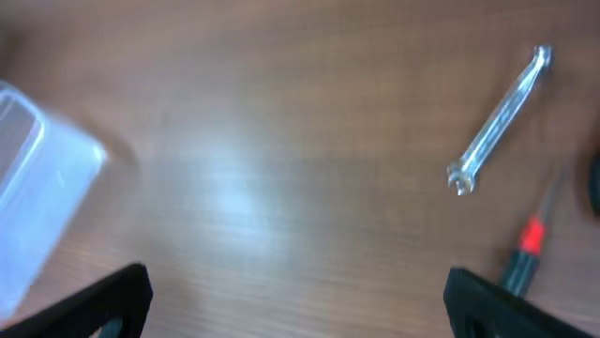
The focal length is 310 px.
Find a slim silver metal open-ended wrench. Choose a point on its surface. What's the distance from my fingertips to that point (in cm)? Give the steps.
Where the fingertips would meet: pixel (296, 280), depth ≈ 9.5 cm
Slim silver metal open-ended wrench: pixel (463, 169), depth ≈ 26.0 cm
Forward = object depth - fingertip depth = 26.0 - 9.5 = 16.5 cm
Right of the fingertips ≈ 14.3 cm
Down from the fingertips ≈ -3.4 cm
Distance = √(forward² + right² + down²) = √(16.5² + 14.3² + (-3.4)²) = 22.1 cm
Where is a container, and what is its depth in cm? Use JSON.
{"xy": [52, 158], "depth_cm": 40.3}
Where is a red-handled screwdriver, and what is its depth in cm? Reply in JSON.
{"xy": [517, 277], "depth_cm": 21.9}
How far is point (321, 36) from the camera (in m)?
0.374
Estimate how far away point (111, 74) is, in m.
0.537
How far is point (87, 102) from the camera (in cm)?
54.0
